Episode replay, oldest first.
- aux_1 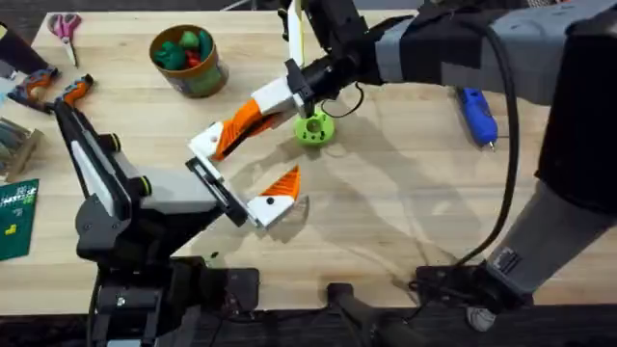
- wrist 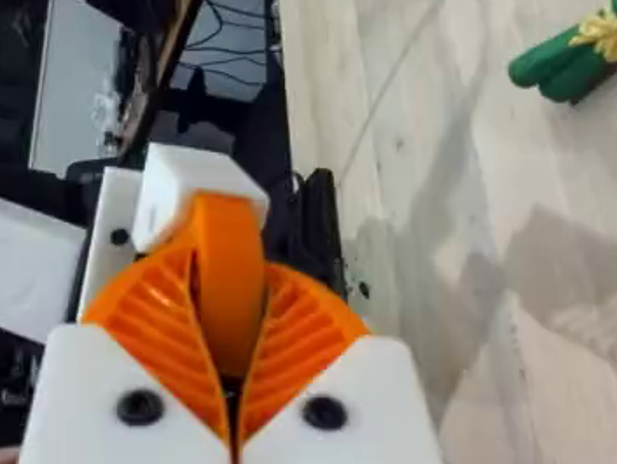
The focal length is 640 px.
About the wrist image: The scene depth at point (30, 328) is 27.9 centimeters.
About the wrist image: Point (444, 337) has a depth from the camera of 36.0 centimeters.
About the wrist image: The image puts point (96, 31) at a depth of 177.4 centimeters.
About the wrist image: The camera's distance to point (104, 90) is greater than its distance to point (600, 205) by 144.8 centimeters.
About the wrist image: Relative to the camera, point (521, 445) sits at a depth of 30.1 centimeters.
